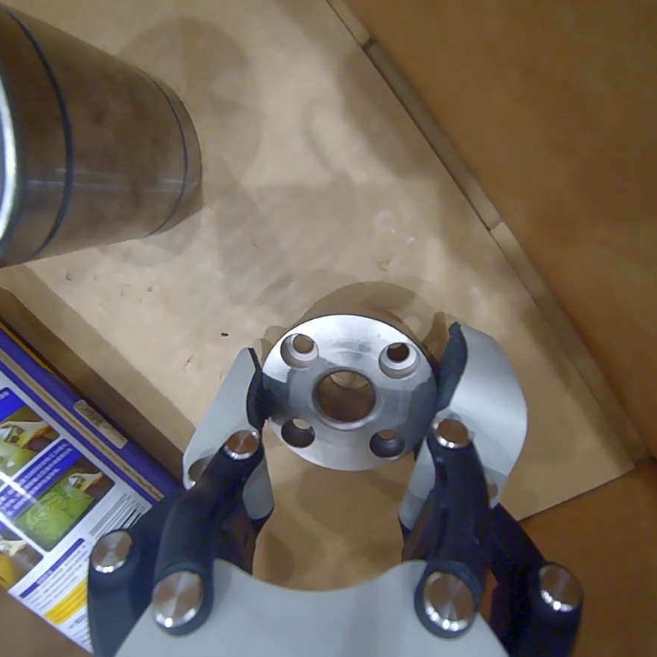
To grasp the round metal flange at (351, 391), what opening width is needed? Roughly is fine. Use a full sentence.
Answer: The round metal flange at (351, 391) is roughly 5 centimeters across.
